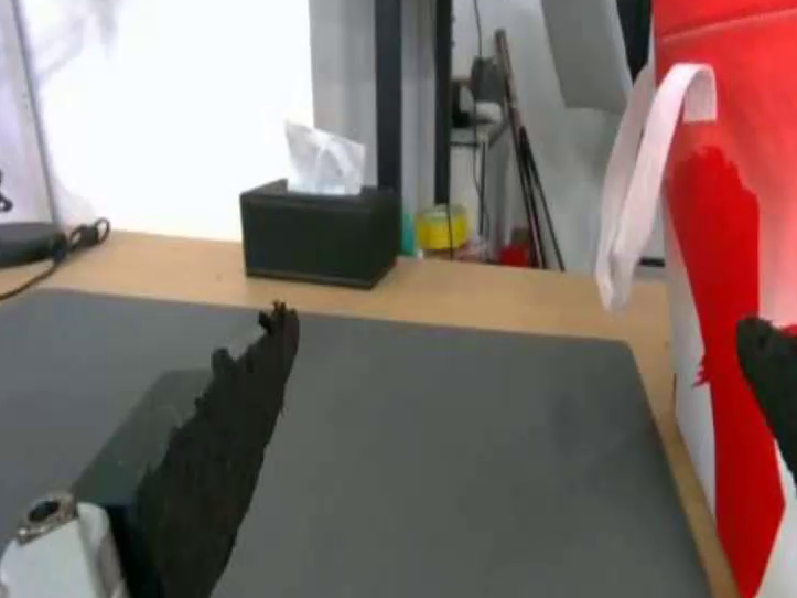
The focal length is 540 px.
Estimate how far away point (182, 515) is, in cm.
7.8
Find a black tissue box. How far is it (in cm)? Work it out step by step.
Pixel: (300, 236)
Edges: (242, 227), (399, 240)
Size in pixels = sqrt((399 - 242)**2 + (240 - 227)**2) = 158 px
Actual size ~ 23.1 cm
Distance = focal length * actual size / size in pixels = 540 * 23.1 / 158 = 78.9 cm
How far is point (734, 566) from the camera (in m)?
0.324
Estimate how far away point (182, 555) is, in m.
0.078
